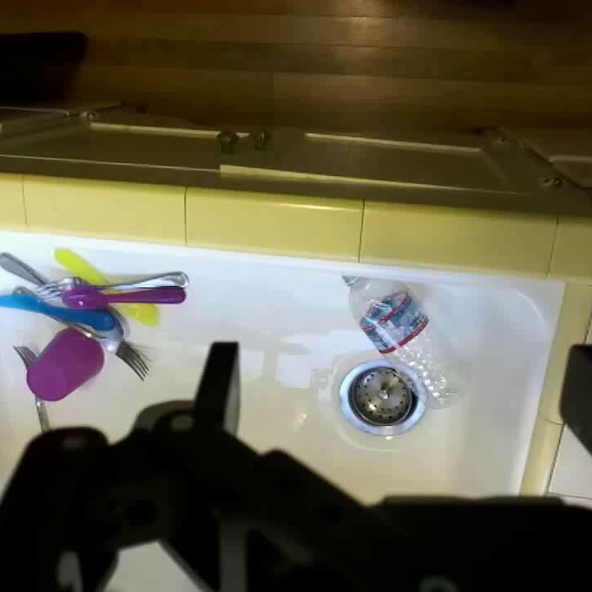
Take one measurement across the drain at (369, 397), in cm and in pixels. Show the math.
Actual size ≈ 9.8 cm
Edge pixels: (339, 397), (417, 397)
Size in pixels = 417 − 339 = 78 px
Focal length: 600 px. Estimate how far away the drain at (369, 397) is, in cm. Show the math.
Depth = focal length × actual size ÷ size in pixels = 600 × 9.8 ÷ 78 = 75.4 cm
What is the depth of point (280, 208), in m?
0.510
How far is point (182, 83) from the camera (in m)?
1.391
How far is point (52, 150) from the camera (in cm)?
72.7
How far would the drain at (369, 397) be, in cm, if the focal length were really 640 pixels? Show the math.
Depth = focal length × actual size ÷ size in pixels = 640 × 9.8 ÷ 78 = 80.4 cm
